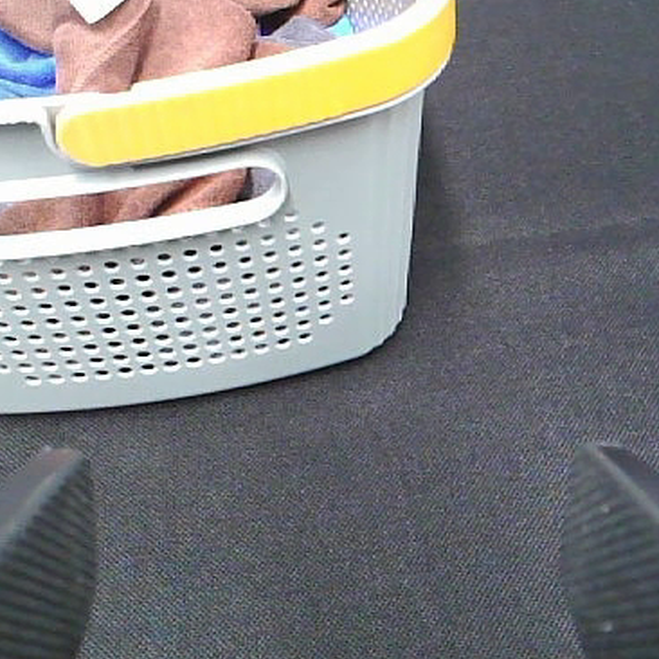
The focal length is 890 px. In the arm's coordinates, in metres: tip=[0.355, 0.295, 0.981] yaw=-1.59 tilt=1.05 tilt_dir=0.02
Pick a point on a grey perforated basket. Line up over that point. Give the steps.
Grey perforated basket: at (168, 288)
Going straight down, the gripper lands: below the image
Error right in the image ≈ -0.071 m
Error up in the image ≈ 0.171 m
Image right, in the arm's axes = (cos(yaw), sin(yaw)) = (cos(-1.59), sin(-1.59)) = (-0.019, -1.000)
Image up, in the arm's axes = (-sin(yaw), cos(yaw)) = (1.000, -0.019)
Move = error right · image right + error up · image up = -0.071 · (-0.019, -1.000) + 0.171 · (1.000, -0.019) = (0.172, 0.068) m
Target = tip + move = (0.355, 0.295) + (0.172, 0.068) = (0.527, 0.363) m
Distance to move = √(0.172² + 0.068²) = 0.185 m
Lined up before the move (within 0.02 m)? 0.185 ≥ 0.02, so no
